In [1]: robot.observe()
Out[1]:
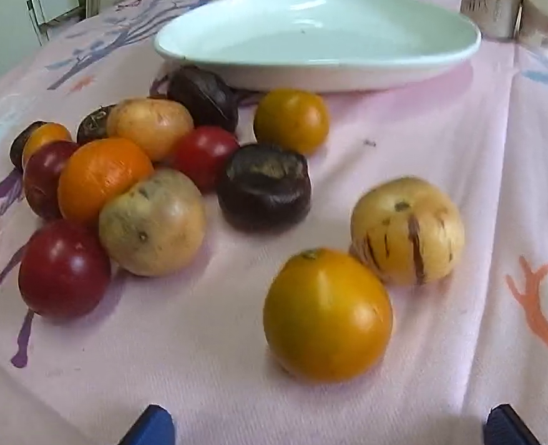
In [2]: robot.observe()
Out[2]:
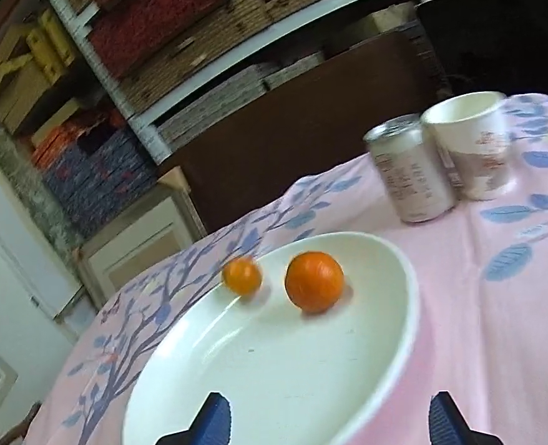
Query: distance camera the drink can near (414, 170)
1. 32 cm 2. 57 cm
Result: 1
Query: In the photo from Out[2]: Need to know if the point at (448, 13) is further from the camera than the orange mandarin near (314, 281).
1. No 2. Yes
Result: 2
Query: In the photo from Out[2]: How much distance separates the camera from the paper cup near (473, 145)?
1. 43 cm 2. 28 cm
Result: 2
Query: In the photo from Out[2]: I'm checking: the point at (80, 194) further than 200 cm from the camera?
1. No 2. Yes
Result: 1
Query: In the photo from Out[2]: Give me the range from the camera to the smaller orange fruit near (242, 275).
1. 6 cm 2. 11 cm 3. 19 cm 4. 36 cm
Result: 4
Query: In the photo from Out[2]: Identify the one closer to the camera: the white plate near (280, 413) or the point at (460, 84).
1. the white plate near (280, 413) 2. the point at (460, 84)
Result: 1
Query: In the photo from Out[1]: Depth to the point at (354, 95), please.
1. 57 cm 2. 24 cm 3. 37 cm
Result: 2
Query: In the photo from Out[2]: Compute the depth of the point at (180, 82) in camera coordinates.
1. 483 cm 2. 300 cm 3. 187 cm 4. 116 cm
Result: 4
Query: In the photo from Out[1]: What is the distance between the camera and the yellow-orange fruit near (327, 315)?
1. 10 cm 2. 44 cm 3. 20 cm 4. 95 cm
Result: 1
